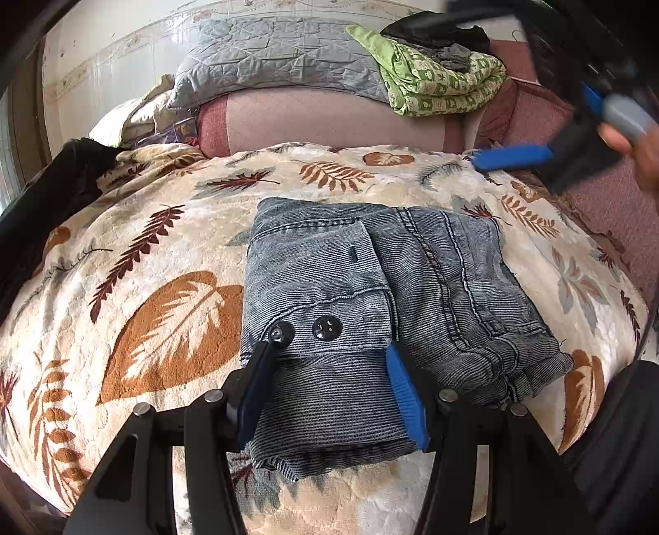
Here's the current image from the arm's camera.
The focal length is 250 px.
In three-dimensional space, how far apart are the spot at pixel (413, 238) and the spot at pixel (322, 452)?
0.151m
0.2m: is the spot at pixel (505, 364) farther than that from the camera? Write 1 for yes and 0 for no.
0
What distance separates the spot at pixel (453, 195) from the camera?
0.366m
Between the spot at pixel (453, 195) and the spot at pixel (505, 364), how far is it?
0.338m
